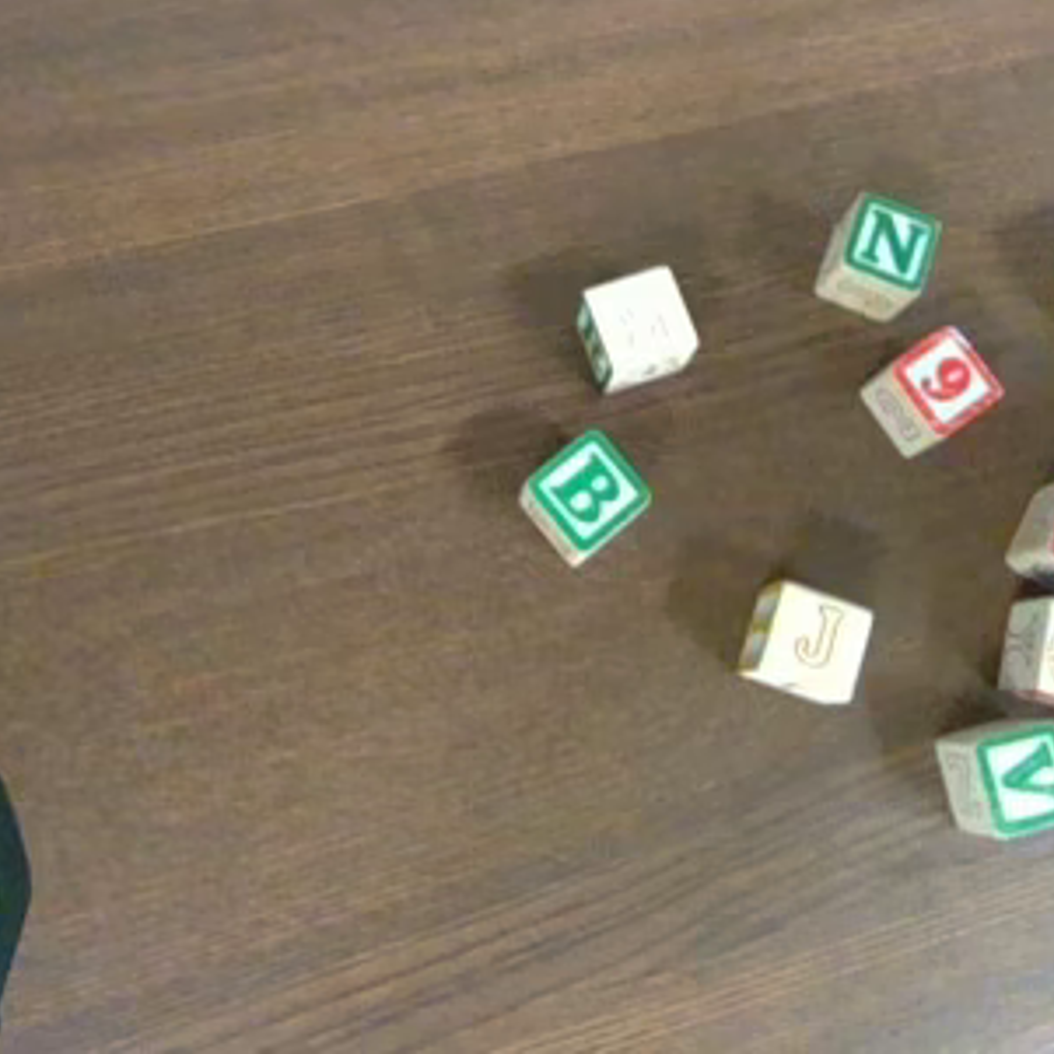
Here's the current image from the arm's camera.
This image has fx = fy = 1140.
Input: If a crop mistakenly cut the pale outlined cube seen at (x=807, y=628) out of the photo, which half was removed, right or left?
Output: right
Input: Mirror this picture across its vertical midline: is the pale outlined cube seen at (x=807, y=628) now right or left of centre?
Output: left
